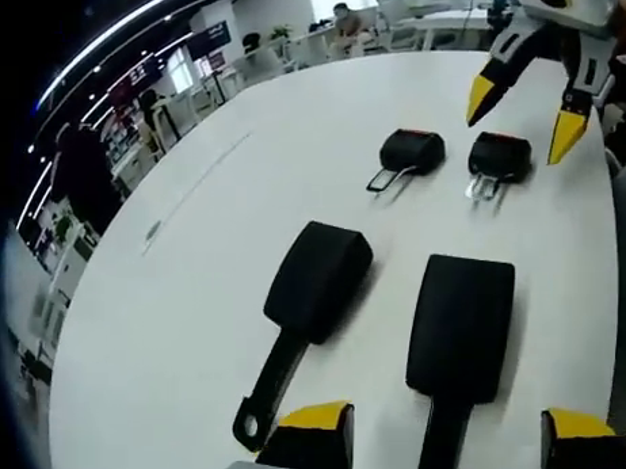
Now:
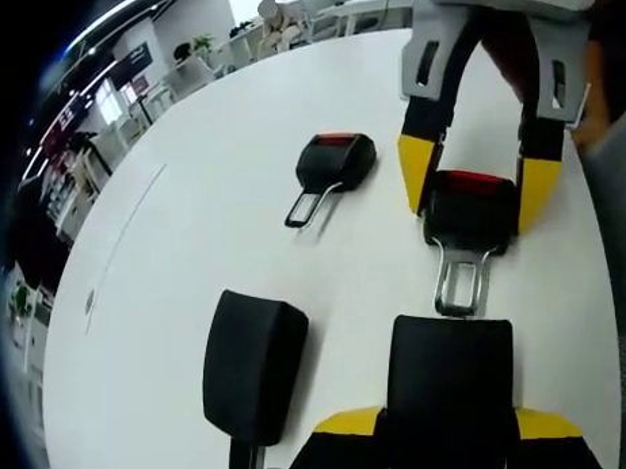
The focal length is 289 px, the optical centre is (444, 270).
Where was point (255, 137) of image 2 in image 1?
[341, 122]
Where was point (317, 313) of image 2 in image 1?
[380, 256]
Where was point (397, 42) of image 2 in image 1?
[475, 61]
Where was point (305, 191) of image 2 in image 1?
[385, 168]
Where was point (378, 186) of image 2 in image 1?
[444, 174]
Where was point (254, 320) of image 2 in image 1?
[332, 243]
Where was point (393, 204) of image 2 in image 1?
[454, 188]
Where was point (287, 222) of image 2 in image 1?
[368, 188]
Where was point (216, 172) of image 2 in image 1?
[303, 144]
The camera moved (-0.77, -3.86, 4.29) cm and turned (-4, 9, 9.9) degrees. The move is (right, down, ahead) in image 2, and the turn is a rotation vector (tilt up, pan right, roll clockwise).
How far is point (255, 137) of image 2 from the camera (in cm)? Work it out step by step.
Match in image 1: (341, 122)
Lens distortion: too large to triangulate
Estimated depth ≈ 24.8 cm
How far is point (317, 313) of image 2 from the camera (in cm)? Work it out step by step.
Match in image 1: (380, 256)
Lens distortion: too large to triangulate
Estimated depth ≈ 15.2 cm
